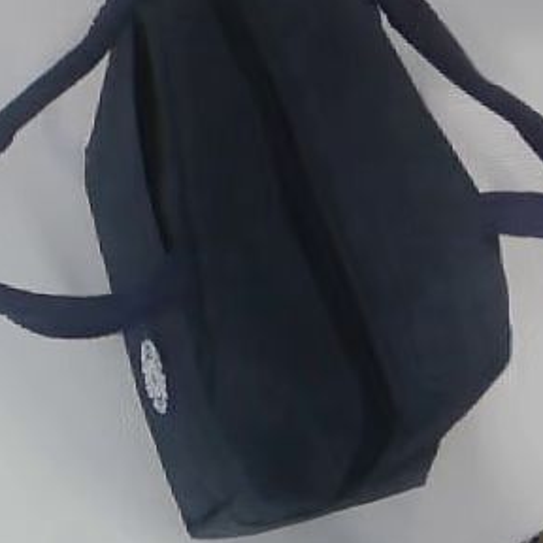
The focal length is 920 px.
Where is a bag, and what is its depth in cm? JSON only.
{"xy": [300, 234], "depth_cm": 30.4}
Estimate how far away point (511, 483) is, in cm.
46.9
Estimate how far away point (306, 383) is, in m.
0.30
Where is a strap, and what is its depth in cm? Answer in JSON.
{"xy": [540, 215], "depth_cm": 32.0}
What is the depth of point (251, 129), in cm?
31.4
